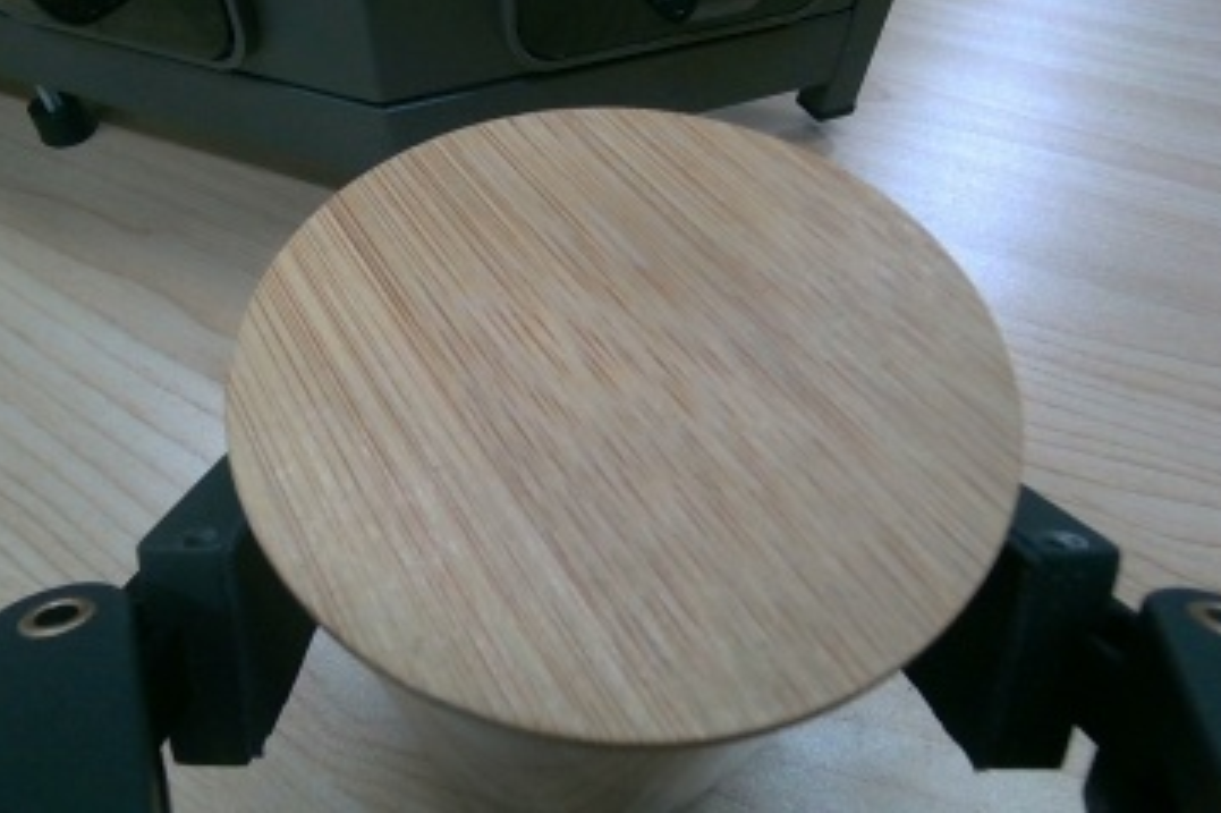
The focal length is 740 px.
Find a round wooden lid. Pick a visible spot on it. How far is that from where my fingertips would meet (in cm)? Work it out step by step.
Where the fingertips would meet: pixel (581, 447), depth: about 11.2 cm
Round wooden lid: pixel (627, 399), depth: about 6.6 cm
Ahead = object depth - fingertip depth = 6.6 - 11.2 = -4.6 cm
Right of the fingertips: about 0.0 cm
Down from the fingertips: about -0.7 cm
Straight-line distance = sqrt(ahead^2 + right^2 + down^2) = sqrt((-4.6)^2 + 0.0^2 + (-0.7)^2) = 4.7 cm
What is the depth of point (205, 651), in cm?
7.0
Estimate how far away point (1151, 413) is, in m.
0.15
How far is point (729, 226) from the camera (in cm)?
7.7
